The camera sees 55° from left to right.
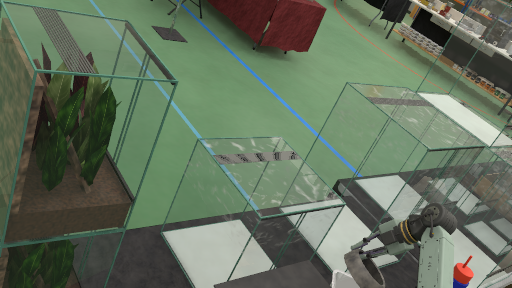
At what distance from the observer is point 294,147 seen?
13.962 feet

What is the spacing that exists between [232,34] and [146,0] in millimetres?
1114

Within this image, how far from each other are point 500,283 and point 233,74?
3.415 metres

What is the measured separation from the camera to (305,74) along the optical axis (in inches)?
235.41

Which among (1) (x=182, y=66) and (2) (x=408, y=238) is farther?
(1) (x=182, y=66)

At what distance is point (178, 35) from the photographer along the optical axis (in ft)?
17.590

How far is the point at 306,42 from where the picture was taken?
241.45 inches

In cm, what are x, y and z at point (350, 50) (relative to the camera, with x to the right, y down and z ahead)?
(150.5, -148.9, 781.2)

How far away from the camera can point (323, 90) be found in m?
5.756

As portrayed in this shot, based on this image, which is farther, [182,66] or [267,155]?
[182,66]

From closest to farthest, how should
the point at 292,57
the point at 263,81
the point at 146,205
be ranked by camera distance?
the point at 146,205 → the point at 263,81 → the point at 292,57

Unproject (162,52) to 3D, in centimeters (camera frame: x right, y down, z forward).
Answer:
(-92.1, -90.2, 483.5)

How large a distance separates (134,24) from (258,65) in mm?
1424

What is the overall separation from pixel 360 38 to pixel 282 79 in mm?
3827

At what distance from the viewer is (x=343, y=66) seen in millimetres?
6909

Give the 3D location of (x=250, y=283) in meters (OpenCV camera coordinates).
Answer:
(-0.014, 0.353, 1.242)

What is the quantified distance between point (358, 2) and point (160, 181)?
1013.1 cm

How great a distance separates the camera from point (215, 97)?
4463 millimetres

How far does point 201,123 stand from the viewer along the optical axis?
3963 millimetres

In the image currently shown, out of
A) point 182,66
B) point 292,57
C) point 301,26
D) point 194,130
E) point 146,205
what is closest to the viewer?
point 146,205

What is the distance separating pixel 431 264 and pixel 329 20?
8.338 metres

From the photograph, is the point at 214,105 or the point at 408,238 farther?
the point at 214,105

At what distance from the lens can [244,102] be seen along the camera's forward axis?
4619mm
